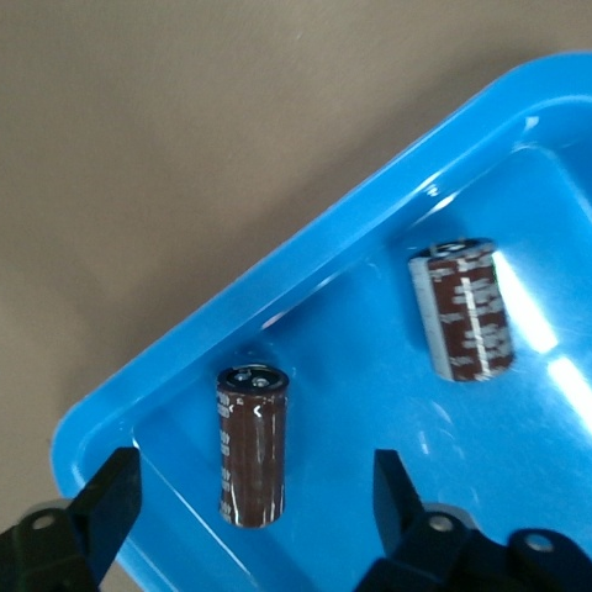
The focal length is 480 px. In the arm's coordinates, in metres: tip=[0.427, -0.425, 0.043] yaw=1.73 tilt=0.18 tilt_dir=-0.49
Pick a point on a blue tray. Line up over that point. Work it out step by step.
Blue tray: pixel (555, 165)
Going straight down, the gripper lands at: (265, 448)
Error right in the picture ≈ 0.106 m
Error up in the picture ≈ 0.105 m
Picture right, in the arm's axes = (cos(yaw), sin(yaw)) = (cos(1.73), sin(1.73)) = (-0.159, 0.987)
Picture up, in the arm's axes = (-sin(yaw), cos(yaw)) = (-0.987, -0.159)
Move = error right × picture right + error up × picture up = 0.106 × (-0.159, 0.987) + 0.105 × (-0.987, -0.159) = (-0.120, 0.088) m
New position = tip + move = (0.427, -0.425) + (-0.120, 0.088) = (0.307, -0.337) m
Length of the move = √((-0.120)² + 0.088²) = 0.149 m
Lined up already (within 0.02 m)? 0.149 ≥ 0.02, so no
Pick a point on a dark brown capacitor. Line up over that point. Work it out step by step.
Dark brown capacitor: pixel (250, 391)
Going straight down, the gripper lands at: (265, 448)
Error right in the picture ≈ -0.005 m
Error up in the picture ≈ 0.023 m
Picture right, in the arm's axes = (cos(yaw), sin(yaw)) = (cos(1.73), sin(1.73)) = (-0.159, 0.987)
Picture up, in the arm's axes = (-sin(yaw), cos(yaw)) = (-0.987, -0.159)
Move = error right × picture right + error up × picture up = -0.005 × (-0.159, 0.987) + 0.023 × (-0.987, -0.159) = (-0.022, -0.009) m
New position = tip + move = (0.427, -0.425) + (-0.022, -0.009) = (0.405, -0.434) m
Length of the move = √((-0.022)² + (-0.009)²) = 0.024 m
Lined up already (within 0.02 m)? 0.024 ≥ 0.02, so no
